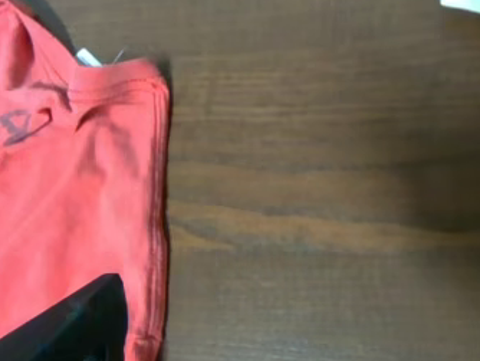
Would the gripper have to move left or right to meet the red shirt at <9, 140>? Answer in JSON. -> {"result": "left"}
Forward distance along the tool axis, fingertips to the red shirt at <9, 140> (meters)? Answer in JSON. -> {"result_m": 0.217}
